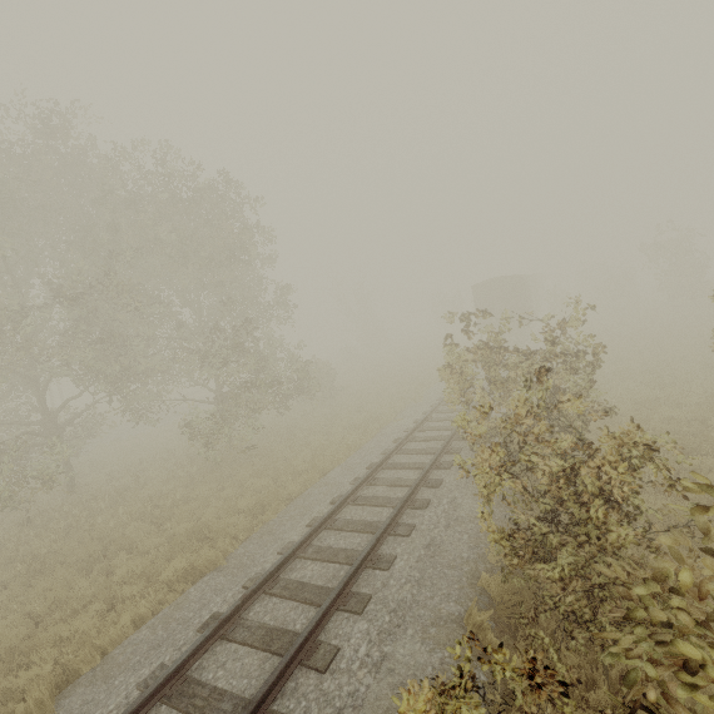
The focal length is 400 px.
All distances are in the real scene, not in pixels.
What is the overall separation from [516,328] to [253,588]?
2669 cm

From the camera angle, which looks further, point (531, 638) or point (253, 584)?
point (253, 584)

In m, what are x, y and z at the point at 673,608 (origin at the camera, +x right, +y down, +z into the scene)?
(2.28, 1.82, 2.96)

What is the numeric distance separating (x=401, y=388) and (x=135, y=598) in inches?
673

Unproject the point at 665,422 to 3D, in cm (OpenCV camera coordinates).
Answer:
(907, 196, 1214)

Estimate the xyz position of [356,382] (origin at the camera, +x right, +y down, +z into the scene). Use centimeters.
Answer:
(-9, 184, 2805)

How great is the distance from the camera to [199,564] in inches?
329

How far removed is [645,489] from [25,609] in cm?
1397

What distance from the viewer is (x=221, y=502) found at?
1220cm

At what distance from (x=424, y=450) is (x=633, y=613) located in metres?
9.12

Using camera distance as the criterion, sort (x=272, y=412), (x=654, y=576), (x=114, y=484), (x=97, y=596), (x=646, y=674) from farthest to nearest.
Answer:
1. (x=272, y=412)
2. (x=114, y=484)
3. (x=97, y=596)
4. (x=654, y=576)
5. (x=646, y=674)

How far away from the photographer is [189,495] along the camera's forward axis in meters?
13.6

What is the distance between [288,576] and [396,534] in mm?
2203

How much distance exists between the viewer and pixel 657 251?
31.6 metres

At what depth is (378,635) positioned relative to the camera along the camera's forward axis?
18.4 feet

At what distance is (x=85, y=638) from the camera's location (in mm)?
6953

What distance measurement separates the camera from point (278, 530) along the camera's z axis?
9383 mm

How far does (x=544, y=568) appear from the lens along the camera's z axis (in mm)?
4491

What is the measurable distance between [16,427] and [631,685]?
2411 cm

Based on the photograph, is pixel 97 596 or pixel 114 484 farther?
pixel 114 484

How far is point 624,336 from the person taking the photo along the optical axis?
2559 centimetres

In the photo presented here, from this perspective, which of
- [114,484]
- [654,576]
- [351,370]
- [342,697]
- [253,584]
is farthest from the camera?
[351,370]

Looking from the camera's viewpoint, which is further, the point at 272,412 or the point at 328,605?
the point at 272,412
